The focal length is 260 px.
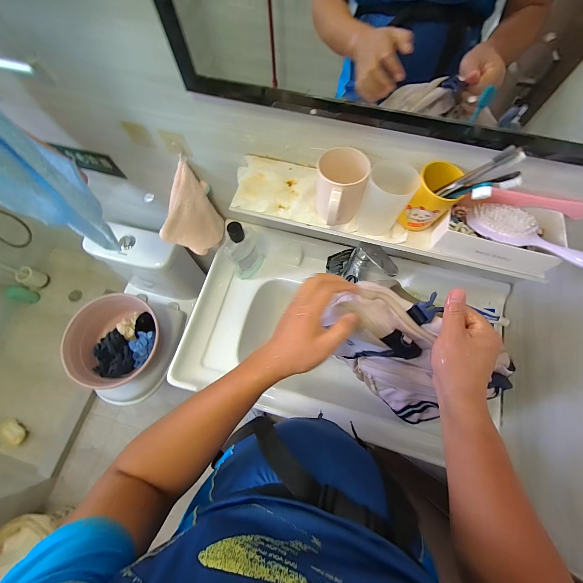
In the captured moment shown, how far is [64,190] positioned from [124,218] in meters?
0.69

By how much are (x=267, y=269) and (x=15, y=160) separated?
55.4 centimetres

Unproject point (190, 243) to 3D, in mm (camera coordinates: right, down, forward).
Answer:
(-278, -132, 717)

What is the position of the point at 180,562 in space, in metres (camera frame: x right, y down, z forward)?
(-0.089, 0.218, 0.210)

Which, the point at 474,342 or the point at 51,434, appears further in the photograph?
the point at 51,434

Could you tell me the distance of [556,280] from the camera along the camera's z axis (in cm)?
56.4

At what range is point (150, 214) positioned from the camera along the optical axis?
1.17 meters

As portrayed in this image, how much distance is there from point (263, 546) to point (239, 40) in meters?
2.26

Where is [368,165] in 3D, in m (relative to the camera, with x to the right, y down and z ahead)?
(0.125, -0.203, 0.421)

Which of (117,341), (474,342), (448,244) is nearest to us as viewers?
(474,342)

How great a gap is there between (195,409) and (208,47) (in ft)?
6.71

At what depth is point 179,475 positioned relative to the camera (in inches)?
12.90

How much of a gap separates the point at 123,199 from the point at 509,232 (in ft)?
3.90

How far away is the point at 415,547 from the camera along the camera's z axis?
31.4 cm

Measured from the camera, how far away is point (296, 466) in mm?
330

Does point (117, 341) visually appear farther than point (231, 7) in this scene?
No

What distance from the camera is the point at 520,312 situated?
0.64 metres

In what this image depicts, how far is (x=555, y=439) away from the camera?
0.49 meters

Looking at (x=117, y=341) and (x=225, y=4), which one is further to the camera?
(x=225, y=4)

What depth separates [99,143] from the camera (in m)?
0.63

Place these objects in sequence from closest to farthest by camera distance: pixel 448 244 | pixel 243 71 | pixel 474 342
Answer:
1. pixel 474 342
2. pixel 448 244
3. pixel 243 71

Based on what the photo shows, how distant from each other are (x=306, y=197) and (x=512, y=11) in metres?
0.69

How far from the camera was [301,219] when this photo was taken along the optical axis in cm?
50.3
